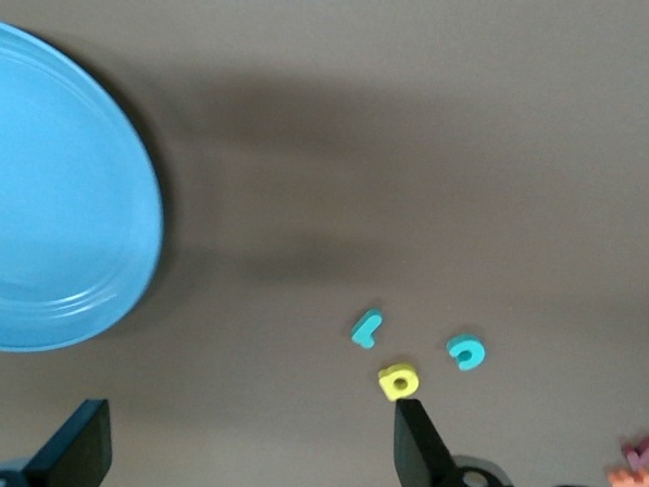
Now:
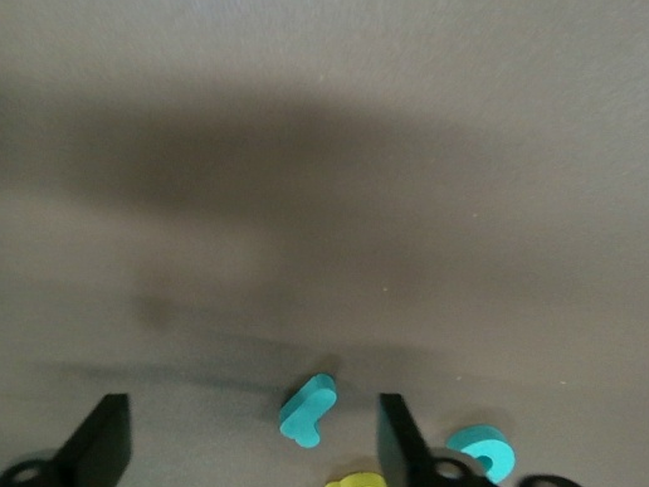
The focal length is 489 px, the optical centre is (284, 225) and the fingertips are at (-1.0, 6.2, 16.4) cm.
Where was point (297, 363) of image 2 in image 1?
[358, 303]
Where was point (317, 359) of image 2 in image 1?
[369, 300]
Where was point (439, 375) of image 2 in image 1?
[438, 304]
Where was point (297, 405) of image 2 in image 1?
[360, 326]
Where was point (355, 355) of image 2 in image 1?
[390, 297]
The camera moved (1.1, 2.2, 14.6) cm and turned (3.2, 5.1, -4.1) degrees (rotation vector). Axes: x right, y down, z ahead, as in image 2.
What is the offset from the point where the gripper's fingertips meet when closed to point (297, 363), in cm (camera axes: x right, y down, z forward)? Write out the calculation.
In image 1: (358, 303)
Lens distortion: small
Without the rotation = (358, 303) rotated by (-3.2, -5.1, 4.1) degrees = (308, 334)
Shift in y = 334 − 363 = -29 px
Pixels from centre = 334 − 225 = 109 px
Depth = (focal length × move down − pixels from centre × move ahead) ÷ shift = (489 × 2.2 − 109 × 14.6) ÷ (-29) = (1075.8 − 1591.4) ÷ (-29) = -515.6 ÷ (-29) = 17.8 cm
Right of the camera = (x − centre x) × depth ÷ focal length = (297 − 284) × 17.8 ÷ 489 = 0.5 cm
Down from the camera = (y − centre y) × depth ÷ focal length = (363 − 225) × 17.8 ÷ 489 = 5.0 cm
Offset = (right, down, depth) − fingertips = (0.5, 5.0, 17.8) − (-1.0, 6.2, 16.4) = (1.5, -1.2, 1.4) cm
If I closed now, would that point be between the fingertips? maybe
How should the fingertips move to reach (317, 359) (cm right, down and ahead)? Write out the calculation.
In image 1: (369, 300)
Lens distortion: small
Without the rotation = (369, 300) rotated by (-3.2, -5.1, 4.1) degrees = (319, 332)
Shift in y = 332 − 359 = -27 px
Pixels from centre = 332 − 225 = 107 px
Depth = (focal length × move down − pixels from centre × move ahead) ÷ shift = (489 × 2.2 − 107 × 14.6) ÷ (-27) = (1075.8 − 1562.2) ÷ (-27) = -486.4 ÷ (-27) = 18.0 cm
Right of the camera = (x − centre x) × depth ÷ focal length = (317 − 284) × 18.0 ÷ 489 = 1.2 cm
Down from the camera = (y − centre y) × depth ÷ focal length = (359 − 225) × 18.0 ÷ 489 = 4.9 cm
Offset = (right, down, depth) − fingertips = (1.2, 4.9, 18.0) − (-1.0, 6.2, 16.4) = (2.2, -1.3, 1.6) cm
If I closed now, would that point be between the fingertips? maybe
